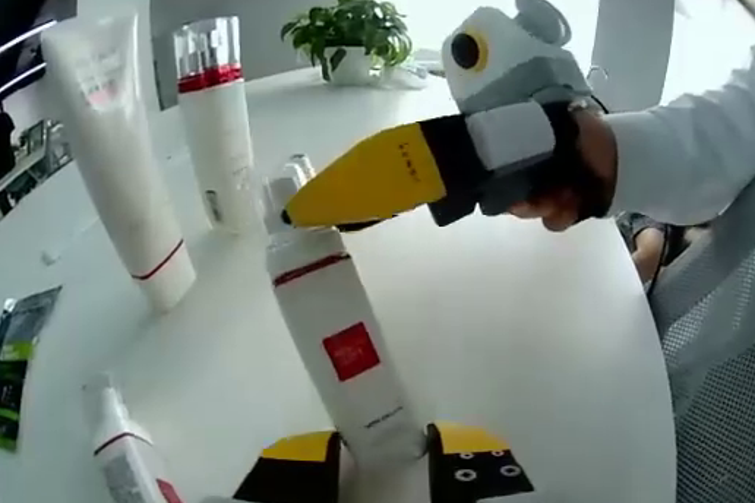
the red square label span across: 0.6 in
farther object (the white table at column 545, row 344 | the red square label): the white table
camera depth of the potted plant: 24.6 in
